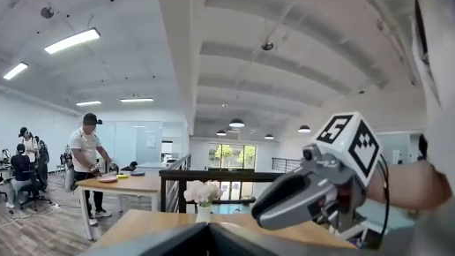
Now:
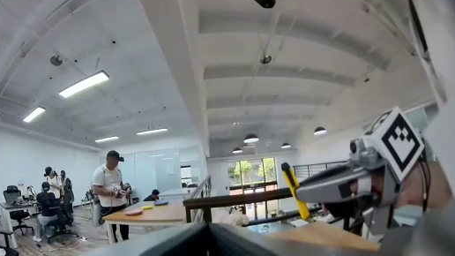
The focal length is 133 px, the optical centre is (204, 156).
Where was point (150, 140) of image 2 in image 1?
[133, 110]
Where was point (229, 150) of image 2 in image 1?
[213, 131]
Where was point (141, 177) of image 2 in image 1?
[120, 147]
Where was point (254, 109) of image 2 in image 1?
[245, 94]
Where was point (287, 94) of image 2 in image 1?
[280, 86]
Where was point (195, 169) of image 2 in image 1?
[176, 145]
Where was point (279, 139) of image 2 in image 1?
[263, 130]
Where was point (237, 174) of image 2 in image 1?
[218, 157]
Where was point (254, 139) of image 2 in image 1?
[240, 124]
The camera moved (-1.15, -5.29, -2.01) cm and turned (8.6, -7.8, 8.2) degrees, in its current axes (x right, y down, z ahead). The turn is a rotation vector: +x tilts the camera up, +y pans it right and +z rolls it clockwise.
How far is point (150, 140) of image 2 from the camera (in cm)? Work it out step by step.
In image 1: (133, 110)
Lens distortion: too large to triangulate
Depth by eye ≈ 560.1 cm
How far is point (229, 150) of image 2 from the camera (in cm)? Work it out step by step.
In image 1: (213, 131)
Lens distortion: small
Corrected for the turn = (213, 131) rotated by (-8.6, 7.8, -8.2) degrees = (229, 149)
Disparity in y = 149 − 150 = -1 px, too small to triangulate
Depth by eye ≈ 607.5 cm
